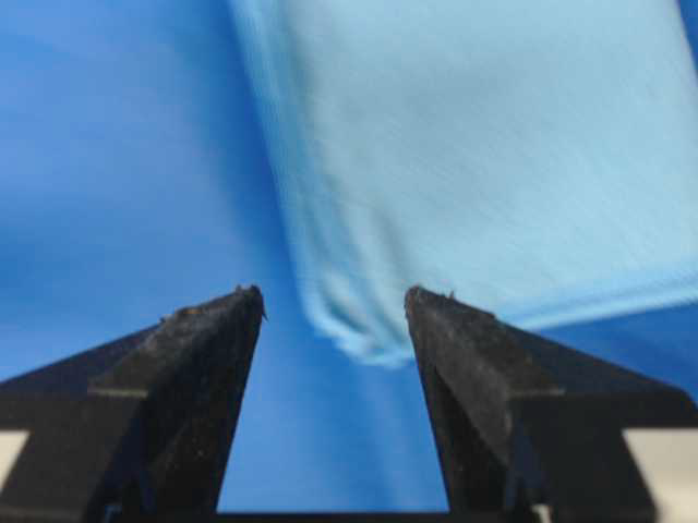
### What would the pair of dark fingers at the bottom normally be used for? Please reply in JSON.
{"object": "gripper fingers", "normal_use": "grasping and holding objects"}

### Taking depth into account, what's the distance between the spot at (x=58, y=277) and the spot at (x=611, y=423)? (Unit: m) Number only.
0.243

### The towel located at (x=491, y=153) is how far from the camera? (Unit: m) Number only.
0.250

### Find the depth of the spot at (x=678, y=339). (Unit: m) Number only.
0.264

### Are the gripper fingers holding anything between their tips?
No, they're open and empty.

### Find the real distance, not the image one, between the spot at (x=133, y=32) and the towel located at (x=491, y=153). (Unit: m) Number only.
0.144

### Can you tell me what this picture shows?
A blurry close-up shows a light blue cloth lying on a deeper blue surface, with two dark gripper fingers reaching in from the bottom edge.

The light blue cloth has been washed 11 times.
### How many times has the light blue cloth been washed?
The light blue cloth has been washed 11 times.

